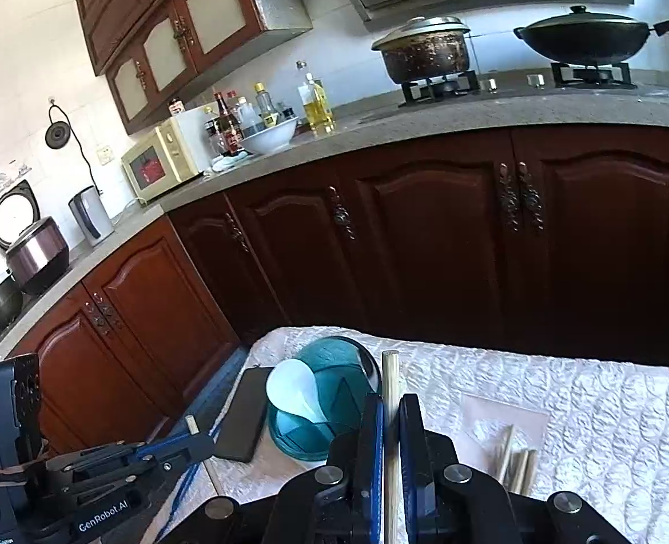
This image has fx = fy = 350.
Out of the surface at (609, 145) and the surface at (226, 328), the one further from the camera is the surface at (226, 328).
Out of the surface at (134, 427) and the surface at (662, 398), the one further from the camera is the surface at (134, 427).
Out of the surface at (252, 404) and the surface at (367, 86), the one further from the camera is the surface at (367, 86).
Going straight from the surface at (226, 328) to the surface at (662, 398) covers 150.9 cm.
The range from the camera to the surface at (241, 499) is 36.7 cm.
